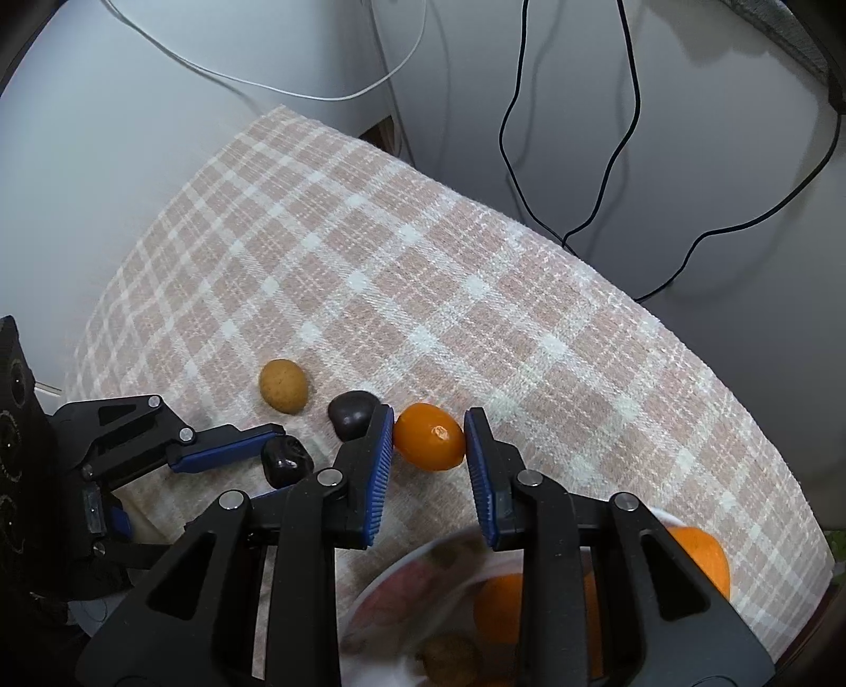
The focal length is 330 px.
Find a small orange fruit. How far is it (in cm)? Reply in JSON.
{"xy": [429, 436], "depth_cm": 11.6}
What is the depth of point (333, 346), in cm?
16.4
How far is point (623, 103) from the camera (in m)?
0.19
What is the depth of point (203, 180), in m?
0.24
